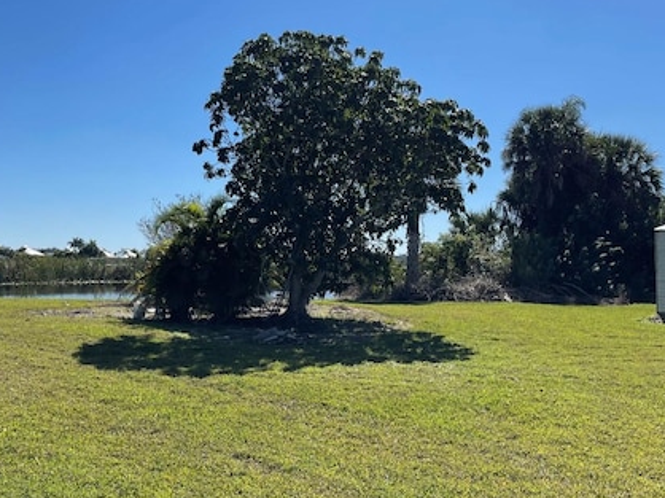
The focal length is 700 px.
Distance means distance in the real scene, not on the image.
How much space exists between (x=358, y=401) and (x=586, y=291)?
2013cm

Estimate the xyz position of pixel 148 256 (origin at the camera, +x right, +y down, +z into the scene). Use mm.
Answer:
(-3667, 141, 14160)

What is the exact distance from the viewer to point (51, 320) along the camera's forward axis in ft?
39.6

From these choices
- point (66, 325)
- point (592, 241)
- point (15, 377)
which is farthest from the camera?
point (592, 241)

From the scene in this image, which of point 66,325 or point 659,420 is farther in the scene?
point 66,325

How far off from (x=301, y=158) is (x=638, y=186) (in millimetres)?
18626

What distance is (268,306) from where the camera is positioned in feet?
53.0

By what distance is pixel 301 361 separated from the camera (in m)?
8.99

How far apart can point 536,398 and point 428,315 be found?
920cm

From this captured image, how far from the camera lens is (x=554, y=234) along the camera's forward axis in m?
26.7

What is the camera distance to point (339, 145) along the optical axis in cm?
1290

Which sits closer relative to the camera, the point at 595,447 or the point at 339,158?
the point at 595,447

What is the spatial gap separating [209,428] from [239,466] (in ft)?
3.11

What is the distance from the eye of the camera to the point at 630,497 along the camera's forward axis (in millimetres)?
4168

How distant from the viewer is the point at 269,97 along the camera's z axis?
12938mm

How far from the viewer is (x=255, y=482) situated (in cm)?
436

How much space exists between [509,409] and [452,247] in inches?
781

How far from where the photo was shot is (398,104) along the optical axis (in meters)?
12.7

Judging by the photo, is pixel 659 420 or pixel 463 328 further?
pixel 463 328

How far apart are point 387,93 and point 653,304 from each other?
1327 centimetres

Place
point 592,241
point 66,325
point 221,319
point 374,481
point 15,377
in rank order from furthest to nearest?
point 592,241, point 221,319, point 66,325, point 15,377, point 374,481

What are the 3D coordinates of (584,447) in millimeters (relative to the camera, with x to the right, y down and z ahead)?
(1824, 1430, 5097)

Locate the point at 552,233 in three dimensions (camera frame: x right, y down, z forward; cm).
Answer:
(854, -63, 2675)
